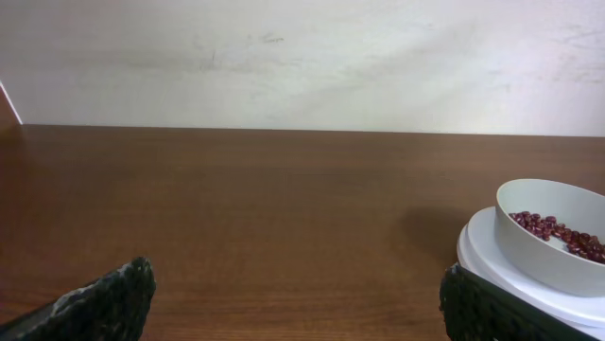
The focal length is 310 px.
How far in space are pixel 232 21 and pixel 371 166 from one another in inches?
13.68

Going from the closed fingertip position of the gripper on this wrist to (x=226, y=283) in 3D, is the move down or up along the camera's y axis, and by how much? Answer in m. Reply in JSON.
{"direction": "down", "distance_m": 0.075}

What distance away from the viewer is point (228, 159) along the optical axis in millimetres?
510

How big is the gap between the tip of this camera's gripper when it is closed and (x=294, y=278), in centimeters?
22.3

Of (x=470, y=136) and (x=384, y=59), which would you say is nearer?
(x=384, y=59)

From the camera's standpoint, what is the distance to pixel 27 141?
0.546 metres

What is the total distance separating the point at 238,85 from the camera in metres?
0.587

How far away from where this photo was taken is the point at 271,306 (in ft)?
0.911

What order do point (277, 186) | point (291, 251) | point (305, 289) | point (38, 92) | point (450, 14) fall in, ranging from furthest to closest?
point (38, 92) → point (450, 14) → point (277, 186) → point (291, 251) → point (305, 289)

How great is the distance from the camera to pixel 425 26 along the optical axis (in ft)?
1.761

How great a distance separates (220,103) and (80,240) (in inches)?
13.72

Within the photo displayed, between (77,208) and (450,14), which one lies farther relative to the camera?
(450,14)

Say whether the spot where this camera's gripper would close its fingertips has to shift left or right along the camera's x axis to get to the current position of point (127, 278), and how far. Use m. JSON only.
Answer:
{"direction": "left", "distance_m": 0.046}

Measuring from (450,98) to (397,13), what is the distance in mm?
195

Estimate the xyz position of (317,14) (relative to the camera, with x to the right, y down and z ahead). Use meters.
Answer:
(0.024, -0.270, 0.528)

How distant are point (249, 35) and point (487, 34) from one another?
16.73 inches

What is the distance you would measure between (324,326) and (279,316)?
4.0cm

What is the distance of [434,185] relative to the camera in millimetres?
461

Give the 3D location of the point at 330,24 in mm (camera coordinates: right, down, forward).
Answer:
(47, -257, 535)

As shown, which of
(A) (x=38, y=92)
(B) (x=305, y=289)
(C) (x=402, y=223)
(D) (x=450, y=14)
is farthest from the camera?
(A) (x=38, y=92)

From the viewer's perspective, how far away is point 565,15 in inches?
20.73

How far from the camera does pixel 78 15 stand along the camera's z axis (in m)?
0.526

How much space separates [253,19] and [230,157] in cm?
24.4

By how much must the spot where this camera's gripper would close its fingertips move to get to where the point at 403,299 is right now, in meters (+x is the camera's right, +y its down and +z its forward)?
(0.095, 0.087, 0.193)

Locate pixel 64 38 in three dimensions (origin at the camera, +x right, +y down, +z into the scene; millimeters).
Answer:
(-427, -238, 544)

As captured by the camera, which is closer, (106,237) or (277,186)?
(106,237)

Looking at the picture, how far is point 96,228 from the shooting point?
1.174 feet
